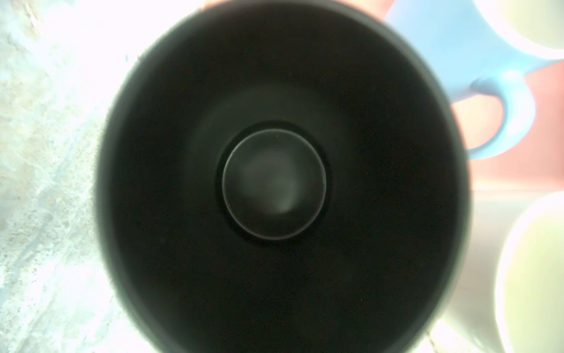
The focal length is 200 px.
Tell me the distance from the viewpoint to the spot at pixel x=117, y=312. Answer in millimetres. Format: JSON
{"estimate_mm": 158}

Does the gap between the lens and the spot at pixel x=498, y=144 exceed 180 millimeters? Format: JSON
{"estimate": false}

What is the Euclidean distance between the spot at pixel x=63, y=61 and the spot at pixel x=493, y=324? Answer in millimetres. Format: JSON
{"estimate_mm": 307}

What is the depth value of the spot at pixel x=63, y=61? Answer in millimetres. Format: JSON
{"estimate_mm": 160}

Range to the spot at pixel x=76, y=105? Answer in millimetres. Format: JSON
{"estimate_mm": 160}

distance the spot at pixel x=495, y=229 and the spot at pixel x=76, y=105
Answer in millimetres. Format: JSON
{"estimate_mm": 278}

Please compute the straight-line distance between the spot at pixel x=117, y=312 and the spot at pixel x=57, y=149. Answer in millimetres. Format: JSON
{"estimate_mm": 131}

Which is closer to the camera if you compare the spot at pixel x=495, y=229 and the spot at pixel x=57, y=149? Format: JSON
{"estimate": "spot at pixel x=495, y=229"}

